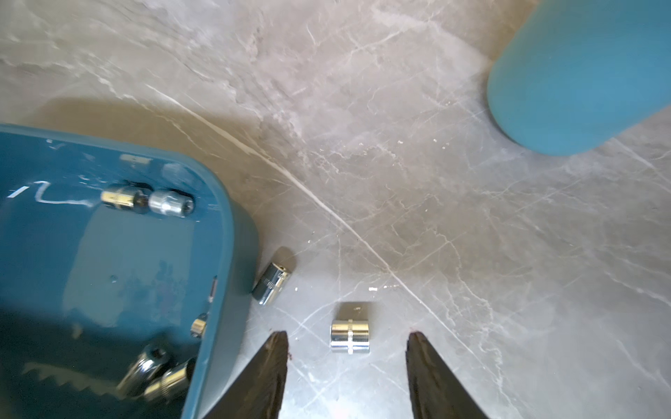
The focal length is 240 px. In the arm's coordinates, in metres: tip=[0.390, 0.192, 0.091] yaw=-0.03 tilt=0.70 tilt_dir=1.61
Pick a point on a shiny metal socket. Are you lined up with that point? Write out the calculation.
Shiny metal socket: pixel (350, 333)
Going straight down, the gripper lands at: (347, 311)
Offset right in the image ≈ 0.002 m
Offset up in the image ≈ -0.011 m
Image right, in the arm's axes = (cos(yaw), sin(yaw)) = (cos(-0.03), sin(-0.03)) = (1.000, -0.030)
Image up, in the arm's axes = (-sin(yaw), cos(yaw)) = (0.030, 1.000)
Move = offset right × image right + offset up × image up = 0.002 × (1.000, -0.030) + (-0.011) × (0.030, 1.000) = (0.002, -0.011) m
Target = tip + move = (0.390, 0.192) + (0.002, -0.011) = (0.392, 0.181) m
Distance to move = √(0.002² + (-0.011)²) = 0.011 m
Lined up (within 0.02 m)? 0.011 < 0.02, so yes
